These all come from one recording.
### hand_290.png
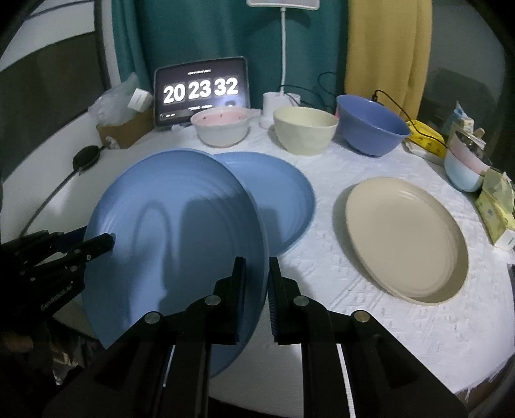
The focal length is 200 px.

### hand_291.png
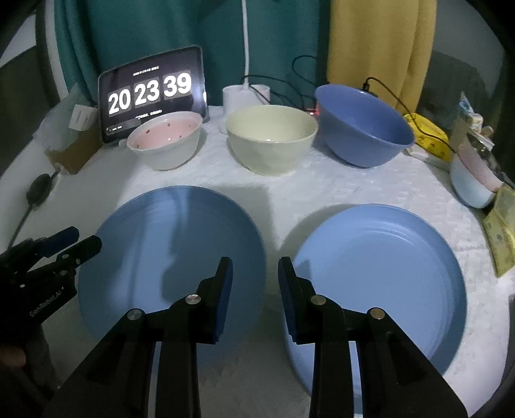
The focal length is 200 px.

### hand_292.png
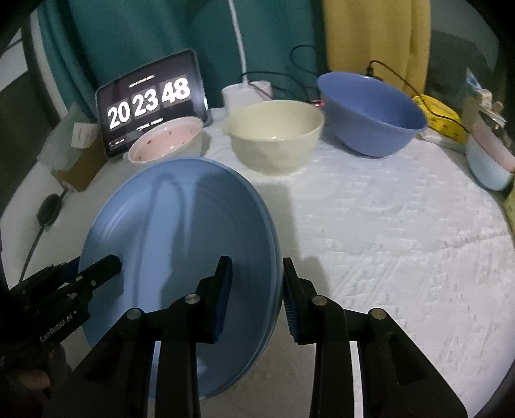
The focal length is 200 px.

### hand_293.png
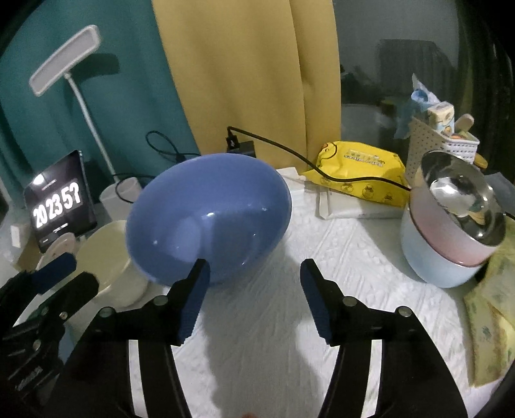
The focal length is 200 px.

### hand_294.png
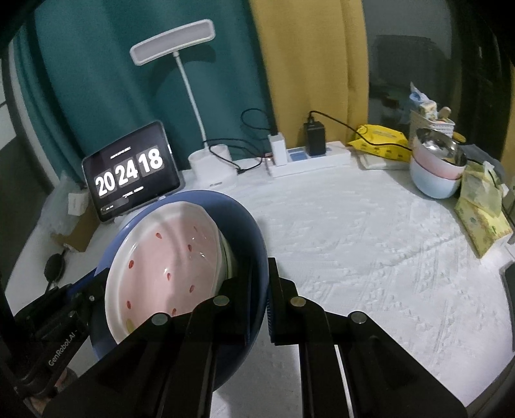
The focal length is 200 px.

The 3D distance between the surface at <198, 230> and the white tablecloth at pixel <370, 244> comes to 23.6 centimeters.
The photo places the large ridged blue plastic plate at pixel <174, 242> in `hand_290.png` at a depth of 15.5 centimeters.
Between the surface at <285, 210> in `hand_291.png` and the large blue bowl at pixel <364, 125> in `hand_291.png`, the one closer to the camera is the surface at <285, 210> in `hand_291.png`.
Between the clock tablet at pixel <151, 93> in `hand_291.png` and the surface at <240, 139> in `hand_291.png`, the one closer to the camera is the surface at <240, 139> in `hand_291.png`.
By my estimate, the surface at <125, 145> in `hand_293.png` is 28.0 centimeters from the camera.
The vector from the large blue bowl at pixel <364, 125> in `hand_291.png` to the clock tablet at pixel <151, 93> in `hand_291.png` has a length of 41.6 centimeters.
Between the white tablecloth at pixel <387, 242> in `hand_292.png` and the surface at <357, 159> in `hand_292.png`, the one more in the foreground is the white tablecloth at pixel <387, 242> in `hand_292.png`.
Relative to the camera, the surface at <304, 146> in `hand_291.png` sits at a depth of 21.6 centimeters.
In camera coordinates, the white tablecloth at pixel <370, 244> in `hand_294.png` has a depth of 24.8 centimeters.
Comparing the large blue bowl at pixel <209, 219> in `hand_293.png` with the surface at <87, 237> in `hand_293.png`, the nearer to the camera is the large blue bowl at pixel <209, 219> in `hand_293.png`.
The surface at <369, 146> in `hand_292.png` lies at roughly 21.0 centimeters from the camera.
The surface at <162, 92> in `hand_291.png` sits 31.8 centimeters from the camera.
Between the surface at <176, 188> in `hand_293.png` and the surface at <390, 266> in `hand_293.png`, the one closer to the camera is the surface at <390, 266> in `hand_293.png`.
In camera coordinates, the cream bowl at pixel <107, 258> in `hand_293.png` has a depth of 22.5 centimeters.
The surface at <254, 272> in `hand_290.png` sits 11.6 centimeters from the camera.
